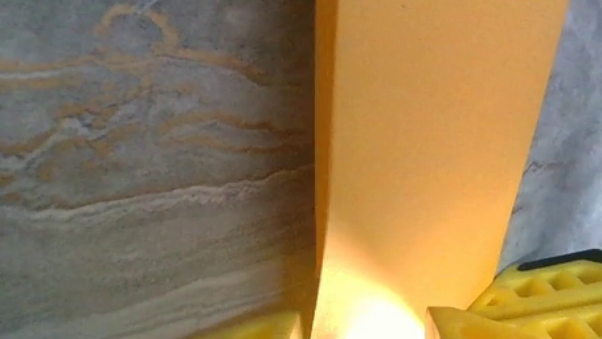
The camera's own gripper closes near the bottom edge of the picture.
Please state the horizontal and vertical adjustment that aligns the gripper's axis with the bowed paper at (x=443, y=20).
It's 1.5 centimetres right and 4.9 centimetres up in the gripper's frame.
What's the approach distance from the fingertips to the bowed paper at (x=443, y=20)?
Close to 3.2 centimetres.
